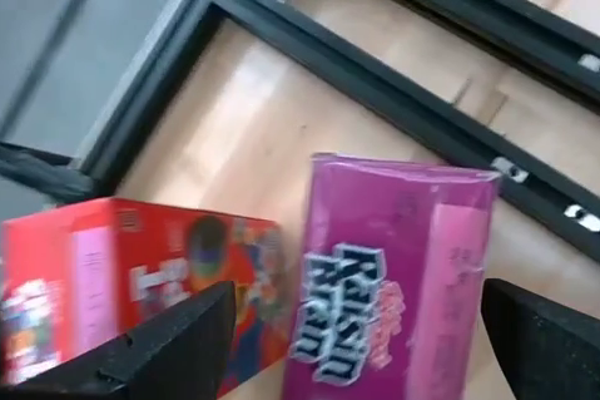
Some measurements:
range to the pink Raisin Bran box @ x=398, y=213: 10 centimetres
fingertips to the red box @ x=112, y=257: left: 7 centimetres, up: 1 centimetre and forward: 1 centimetre
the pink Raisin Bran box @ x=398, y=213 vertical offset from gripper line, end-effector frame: up: 2 centimetres
